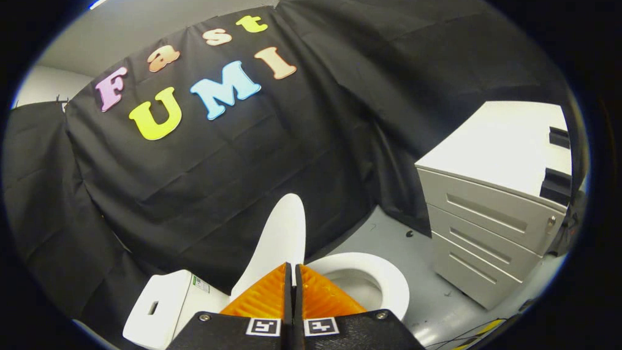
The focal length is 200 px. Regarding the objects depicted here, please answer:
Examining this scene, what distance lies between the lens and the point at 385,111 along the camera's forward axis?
0.989 metres

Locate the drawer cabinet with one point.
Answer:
[487, 222]

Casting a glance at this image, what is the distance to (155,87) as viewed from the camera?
2.475 ft

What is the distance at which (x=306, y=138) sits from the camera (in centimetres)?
113.2

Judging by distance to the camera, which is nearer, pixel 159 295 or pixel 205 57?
pixel 159 295

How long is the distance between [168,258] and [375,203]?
139.5 centimetres

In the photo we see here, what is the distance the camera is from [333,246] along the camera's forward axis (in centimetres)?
122.9

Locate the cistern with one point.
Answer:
(159, 311)

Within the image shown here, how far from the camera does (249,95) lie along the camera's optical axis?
987 mm

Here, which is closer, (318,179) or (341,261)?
(341,261)

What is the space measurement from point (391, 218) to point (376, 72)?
39.07 inches

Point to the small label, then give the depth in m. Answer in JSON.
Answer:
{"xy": [200, 284], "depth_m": 0.396}

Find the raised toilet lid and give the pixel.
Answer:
(277, 241)

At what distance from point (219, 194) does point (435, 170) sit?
93.4 cm

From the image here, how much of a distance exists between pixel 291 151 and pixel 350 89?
532 millimetres

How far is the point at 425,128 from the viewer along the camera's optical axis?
87.8 cm

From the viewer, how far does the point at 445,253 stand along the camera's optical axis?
1.538ft

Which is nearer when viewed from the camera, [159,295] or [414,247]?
[159,295]

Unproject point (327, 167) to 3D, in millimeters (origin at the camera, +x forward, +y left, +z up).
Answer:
(1197, -99, 55)

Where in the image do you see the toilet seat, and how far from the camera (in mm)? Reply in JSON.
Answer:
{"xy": [389, 277], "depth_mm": 336}

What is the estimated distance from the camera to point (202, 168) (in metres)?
0.901

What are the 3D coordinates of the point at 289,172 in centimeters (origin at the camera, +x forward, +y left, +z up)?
(109.6, 11.7, 1.6)
